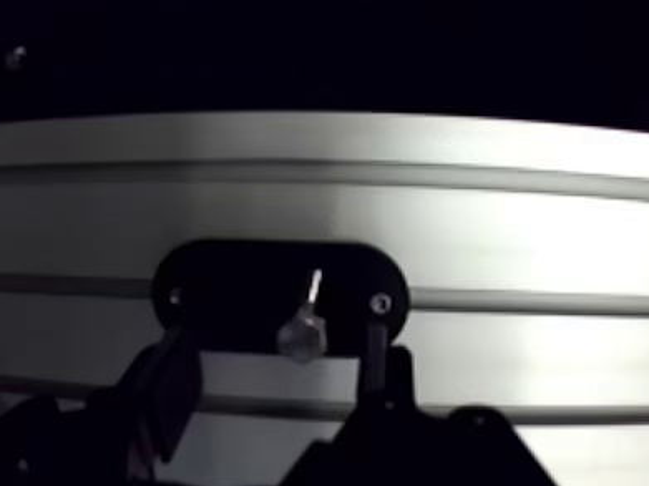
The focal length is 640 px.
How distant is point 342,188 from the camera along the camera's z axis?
0.826ft

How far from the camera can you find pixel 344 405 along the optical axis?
0.272m

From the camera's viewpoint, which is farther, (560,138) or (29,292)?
(29,292)

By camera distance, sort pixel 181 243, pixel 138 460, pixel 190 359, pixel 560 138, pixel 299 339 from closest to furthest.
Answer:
pixel 138 460 < pixel 190 359 < pixel 299 339 < pixel 560 138 < pixel 181 243

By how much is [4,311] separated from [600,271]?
26.9cm

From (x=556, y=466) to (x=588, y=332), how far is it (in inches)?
2.51

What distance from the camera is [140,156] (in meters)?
0.260

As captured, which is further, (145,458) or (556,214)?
(556,214)

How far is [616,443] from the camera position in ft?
0.831

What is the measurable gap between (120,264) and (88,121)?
0.209ft

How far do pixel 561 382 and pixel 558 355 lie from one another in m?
0.012

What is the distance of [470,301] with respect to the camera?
0.258 metres

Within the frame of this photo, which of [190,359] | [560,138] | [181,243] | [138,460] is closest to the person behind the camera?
[138,460]

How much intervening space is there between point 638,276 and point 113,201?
224 mm

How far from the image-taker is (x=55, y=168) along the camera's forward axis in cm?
26.9

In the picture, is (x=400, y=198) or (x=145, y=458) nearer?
(x=145, y=458)

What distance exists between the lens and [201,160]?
25.8 cm

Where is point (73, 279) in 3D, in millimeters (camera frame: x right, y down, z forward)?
(-115, 15, 274)

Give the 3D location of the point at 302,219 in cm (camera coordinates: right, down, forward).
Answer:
(-0.9, -0.9, 25.5)

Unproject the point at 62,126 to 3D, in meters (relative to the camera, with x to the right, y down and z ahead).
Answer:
(-0.117, -0.052, 0.262)

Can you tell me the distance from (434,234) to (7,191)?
0.192 m

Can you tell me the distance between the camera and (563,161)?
24.2 cm

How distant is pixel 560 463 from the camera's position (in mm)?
257
